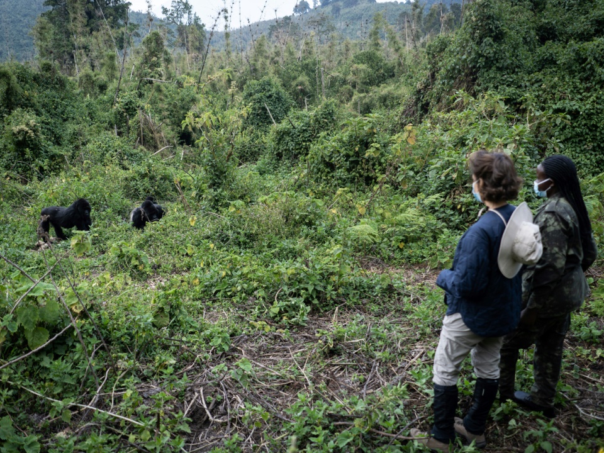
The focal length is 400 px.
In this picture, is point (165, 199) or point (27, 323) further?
point (165, 199)

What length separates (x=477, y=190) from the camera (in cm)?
228

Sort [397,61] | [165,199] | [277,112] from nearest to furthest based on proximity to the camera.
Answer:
[165,199] → [277,112] → [397,61]

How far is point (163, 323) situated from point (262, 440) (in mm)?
1516

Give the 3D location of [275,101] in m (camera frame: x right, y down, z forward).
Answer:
(-1.16, -5.40, 17.42)

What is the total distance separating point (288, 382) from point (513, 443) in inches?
60.9

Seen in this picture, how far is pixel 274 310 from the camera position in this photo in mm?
3934

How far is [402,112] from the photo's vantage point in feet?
44.3

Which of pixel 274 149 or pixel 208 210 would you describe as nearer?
pixel 208 210

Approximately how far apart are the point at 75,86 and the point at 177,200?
37.1ft

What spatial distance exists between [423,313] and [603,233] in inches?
120

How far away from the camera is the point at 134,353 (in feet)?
10.3

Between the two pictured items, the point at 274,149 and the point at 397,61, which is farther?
the point at 397,61

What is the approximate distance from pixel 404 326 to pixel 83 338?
2.76 m

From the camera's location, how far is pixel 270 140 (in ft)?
41.7

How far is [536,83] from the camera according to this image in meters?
9.86

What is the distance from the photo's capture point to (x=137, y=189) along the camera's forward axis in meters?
9.70

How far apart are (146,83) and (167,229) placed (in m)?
13.0

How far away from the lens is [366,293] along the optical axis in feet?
14.5

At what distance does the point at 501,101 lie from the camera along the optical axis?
7.24 meters

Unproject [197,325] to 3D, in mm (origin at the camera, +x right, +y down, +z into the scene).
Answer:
(-960, 907, 3676)

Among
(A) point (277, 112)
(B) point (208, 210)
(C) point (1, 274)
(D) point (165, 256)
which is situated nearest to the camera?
(C) point (1, 274)

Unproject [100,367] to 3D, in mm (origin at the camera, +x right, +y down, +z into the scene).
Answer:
(-1491, 1047, 2967)
